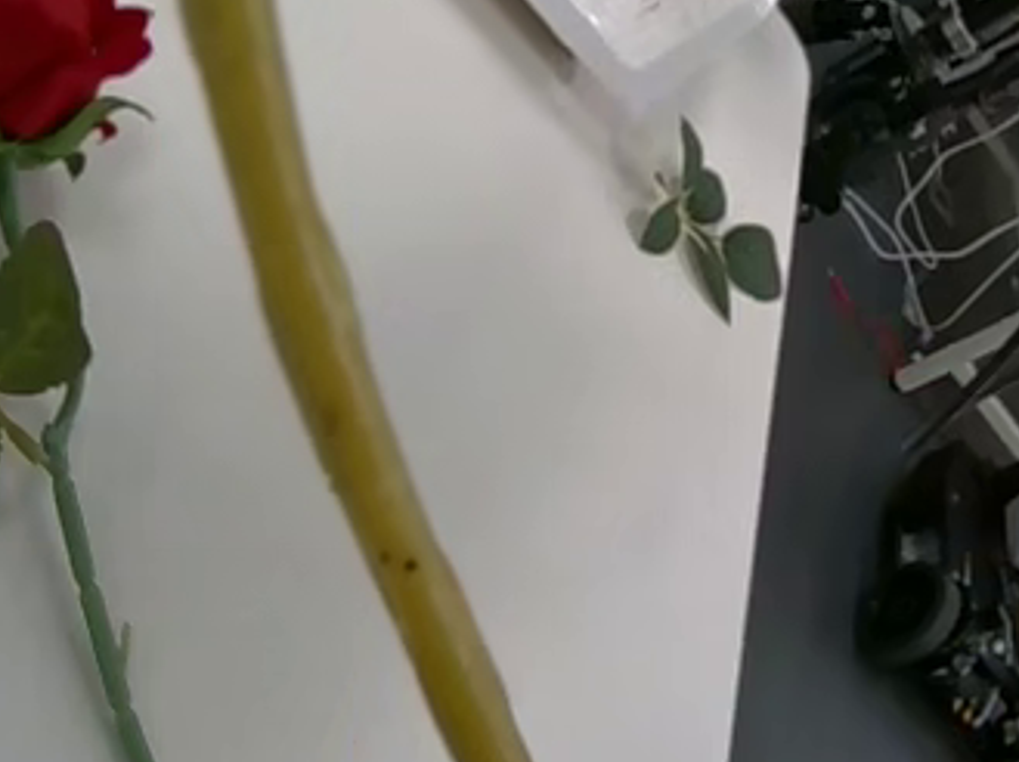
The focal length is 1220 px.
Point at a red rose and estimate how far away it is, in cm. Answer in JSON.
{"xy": [32, 35], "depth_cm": 31.3}
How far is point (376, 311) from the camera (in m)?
0.47
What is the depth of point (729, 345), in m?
0.70
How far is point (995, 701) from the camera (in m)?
2.33
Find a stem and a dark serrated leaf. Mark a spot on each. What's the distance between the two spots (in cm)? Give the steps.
Stem: pixel (109, 655), depth: about 32.1 cm
Dark serrated leaf: pixel (32, 323), depth: about 30.7 cm
Gap in the image plane: about 9.0 cm
Depth gap = 32.1 - 30.7 = 1.4 cm
Total distance = sqrt(gap in the image plane^2 + depth gap^2) = sqrt(9.0^2 + 1.4^2) = 9.1 cm
